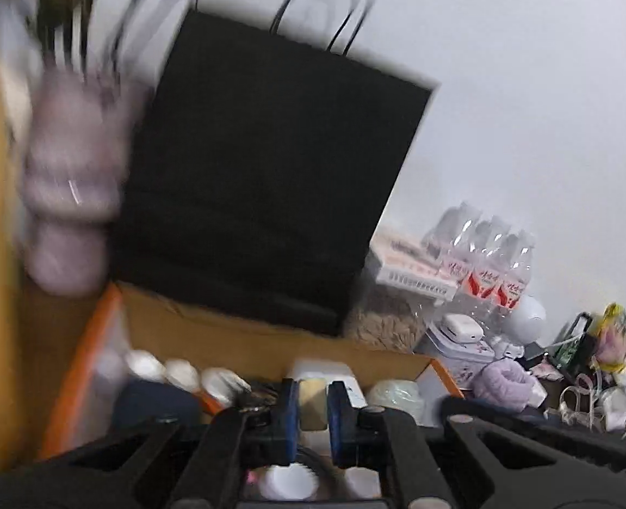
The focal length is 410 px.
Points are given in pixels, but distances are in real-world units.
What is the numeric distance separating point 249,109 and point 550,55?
0.445 m

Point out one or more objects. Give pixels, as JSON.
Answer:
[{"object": "small beige block", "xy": [313, 405]}]

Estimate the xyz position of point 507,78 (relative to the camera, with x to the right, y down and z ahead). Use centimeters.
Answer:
(26.3, -24.7, 47.4)

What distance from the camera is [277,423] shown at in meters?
0.102

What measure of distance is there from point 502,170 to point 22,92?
591mm

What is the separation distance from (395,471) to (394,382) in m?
0.308

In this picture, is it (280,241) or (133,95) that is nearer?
(133,95)

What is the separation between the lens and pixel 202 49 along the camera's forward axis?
32.3 cm

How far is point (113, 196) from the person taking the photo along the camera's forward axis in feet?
1.186

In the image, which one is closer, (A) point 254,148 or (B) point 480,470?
(B) point 480,470

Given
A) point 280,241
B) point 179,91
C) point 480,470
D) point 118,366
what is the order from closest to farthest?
1. point 480,470
2. point 118,366
3. point 179,91
4. point 280,241

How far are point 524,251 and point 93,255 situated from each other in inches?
23.13

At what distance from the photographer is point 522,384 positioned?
0.483 meters

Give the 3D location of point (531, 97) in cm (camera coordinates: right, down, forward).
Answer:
(30.9, -23.2, 48.8)

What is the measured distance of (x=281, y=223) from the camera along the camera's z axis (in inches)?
15.56

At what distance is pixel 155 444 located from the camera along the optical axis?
0.251 ft

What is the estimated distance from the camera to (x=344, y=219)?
401 millimetres

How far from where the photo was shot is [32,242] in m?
0.360
